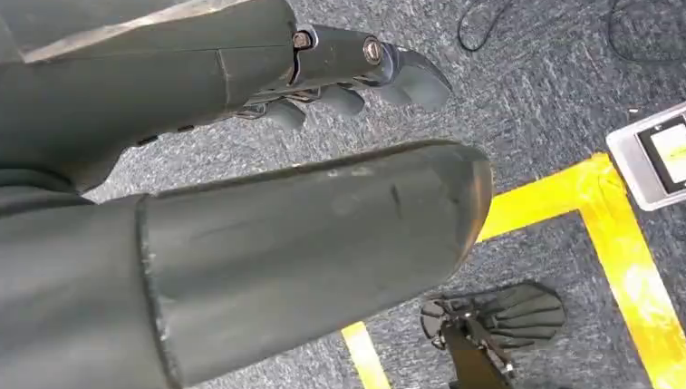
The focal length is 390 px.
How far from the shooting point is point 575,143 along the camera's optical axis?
0.545m

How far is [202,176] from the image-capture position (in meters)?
0.920

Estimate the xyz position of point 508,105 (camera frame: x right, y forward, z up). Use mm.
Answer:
(251, 579, 134)

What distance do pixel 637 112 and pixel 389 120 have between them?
0.359m

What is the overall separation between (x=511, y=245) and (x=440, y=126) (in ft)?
0.727

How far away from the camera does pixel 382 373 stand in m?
0.777

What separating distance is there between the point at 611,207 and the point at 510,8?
0.321 m

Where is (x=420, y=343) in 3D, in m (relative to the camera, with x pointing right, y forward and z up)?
(0.145, 0.725, -0.279)

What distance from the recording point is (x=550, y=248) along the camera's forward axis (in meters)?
0.583

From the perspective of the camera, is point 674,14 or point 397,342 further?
point 397,342

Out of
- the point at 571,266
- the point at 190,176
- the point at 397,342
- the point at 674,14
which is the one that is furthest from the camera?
the point at 190,176

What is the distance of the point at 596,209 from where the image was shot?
545 mm

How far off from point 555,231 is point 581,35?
0.280m

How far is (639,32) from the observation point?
0.492 m

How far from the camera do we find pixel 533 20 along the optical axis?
0.546 metres

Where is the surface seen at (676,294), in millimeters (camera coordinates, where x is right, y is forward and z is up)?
(457, 517, -137)

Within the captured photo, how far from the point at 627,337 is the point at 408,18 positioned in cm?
59.2

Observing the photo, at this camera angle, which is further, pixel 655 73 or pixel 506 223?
pixel 506 223

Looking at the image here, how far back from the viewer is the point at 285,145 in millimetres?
796

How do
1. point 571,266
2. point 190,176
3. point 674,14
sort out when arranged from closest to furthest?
1. point 674,14
2. point 571,266
3. point 190,176

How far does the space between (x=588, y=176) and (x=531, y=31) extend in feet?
0.736

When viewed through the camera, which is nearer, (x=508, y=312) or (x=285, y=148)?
(x=508, y=312)

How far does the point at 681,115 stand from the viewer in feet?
1.590
